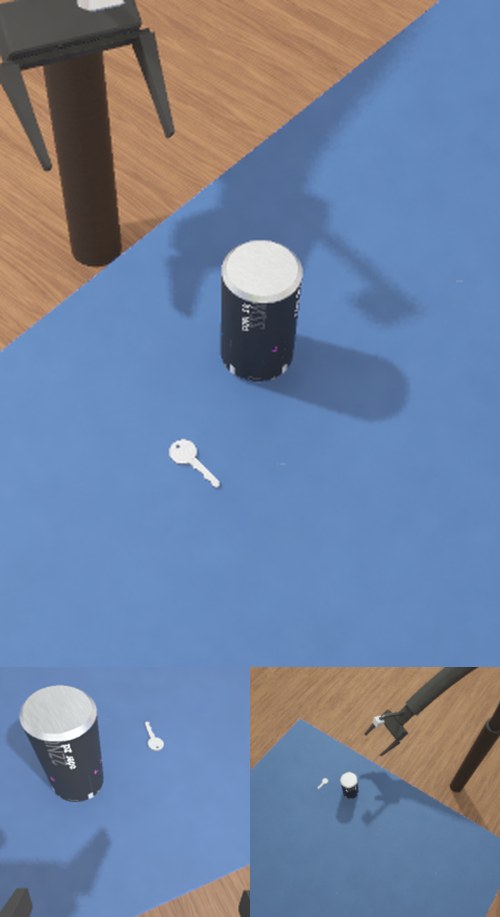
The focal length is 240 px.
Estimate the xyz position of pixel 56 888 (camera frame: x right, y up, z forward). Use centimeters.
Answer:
(-7.1, -10.1, 26.1)

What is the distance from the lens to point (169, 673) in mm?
432

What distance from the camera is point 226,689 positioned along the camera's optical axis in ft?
1.367

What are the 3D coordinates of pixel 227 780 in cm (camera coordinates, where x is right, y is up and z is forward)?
(14.1, 1.6, 32.9)

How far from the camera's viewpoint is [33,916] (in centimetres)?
24.8

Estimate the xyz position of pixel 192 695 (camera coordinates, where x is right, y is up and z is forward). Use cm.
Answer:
(11.4, 16.0, 40.6)

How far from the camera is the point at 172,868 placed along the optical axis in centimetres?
27.1

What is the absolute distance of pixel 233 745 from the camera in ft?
1.175

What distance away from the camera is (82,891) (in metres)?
0.259

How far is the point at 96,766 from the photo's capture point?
0.266 meters

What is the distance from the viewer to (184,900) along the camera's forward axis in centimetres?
86.8

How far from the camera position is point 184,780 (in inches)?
12.88
